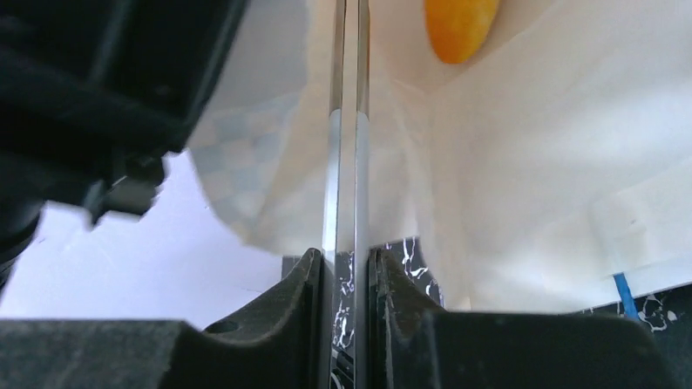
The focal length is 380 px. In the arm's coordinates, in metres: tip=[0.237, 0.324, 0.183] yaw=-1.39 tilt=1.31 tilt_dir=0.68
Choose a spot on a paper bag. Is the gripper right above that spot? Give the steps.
Paper bag: pixel (555, 148)
Going straight down, the gripper lands at: (586, 258)
Gap right in the picture: about -0.007 m
Gap up in the picture: about 0.071 m
Picture right, in the arm's axes = (cos(yaw), sin(yaw)) = (cos(-1.39), sin(-1.39)) = (0.180, -0.984)
Picture up, in the arm's axes = (-sin(yaw), cos(yaw)) = (0.984, 0.180)
Move = gap right * picture right + gap up * picture up = -0.007 * (0.180, -0.984) + 0.071 * (0.984, 0.180) = (0.069, 0.020) m
New position = tip + move = (0.237, 0.324) + (0.069, 0.020) = (0.306, 0.344) m
Distance to move = sqrt(0.069^2 + 0.020^2) = 0.072 m
Lined up (within 0.02 m)? 0.072 >= 0.02, so no
